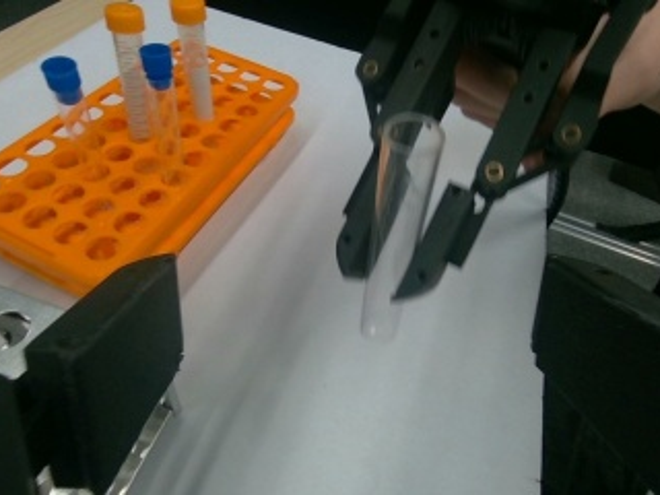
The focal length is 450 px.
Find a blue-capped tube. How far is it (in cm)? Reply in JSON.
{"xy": [157, 64], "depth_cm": 23.0}
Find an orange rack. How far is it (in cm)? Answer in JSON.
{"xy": [73, 217], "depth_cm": 25.8}
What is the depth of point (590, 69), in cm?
12.2
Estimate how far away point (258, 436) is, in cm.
24.3
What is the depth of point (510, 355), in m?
0.295
